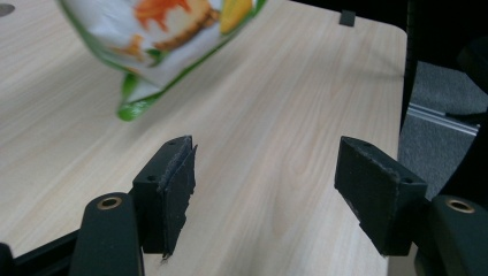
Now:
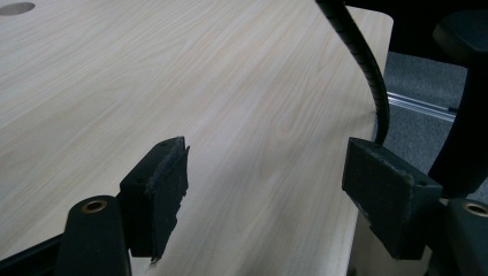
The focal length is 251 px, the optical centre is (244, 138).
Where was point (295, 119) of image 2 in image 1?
[309, 156]
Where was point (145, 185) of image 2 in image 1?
on the gripper
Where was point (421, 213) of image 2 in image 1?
on the gripper
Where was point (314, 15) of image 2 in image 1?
[323, 27]
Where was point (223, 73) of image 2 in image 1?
[227, 96]
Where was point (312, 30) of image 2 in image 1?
[322, 45]
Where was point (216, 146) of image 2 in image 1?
[222, 192]
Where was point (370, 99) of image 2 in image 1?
[389, 131]
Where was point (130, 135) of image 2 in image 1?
[121, 176]
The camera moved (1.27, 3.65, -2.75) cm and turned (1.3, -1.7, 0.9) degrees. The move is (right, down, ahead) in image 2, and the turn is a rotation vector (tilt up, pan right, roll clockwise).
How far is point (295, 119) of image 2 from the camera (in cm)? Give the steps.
In image 1: (309, 156)
Lens distortion: small
With the camera's turn undone = (309, 156) rotated by (-1.3, 1.7, -0.9) degrees = (317, 161)
Disparity in y = 161 - 119 = 42 px
Pixels from centre = 161 - 138 = 23 px
Depth = (focal length * move down - pixels from centre * move ahead) / disparity = (251 * 3.65 - 23 * (-2.75)) / 42 = (916.15 - (-63.25)) / 42 = 979.4 / 42 = 23.3 cm
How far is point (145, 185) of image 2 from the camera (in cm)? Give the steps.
In image 1: it moves with the camera, so can't triangulate
Depth ~ 6.8 cm
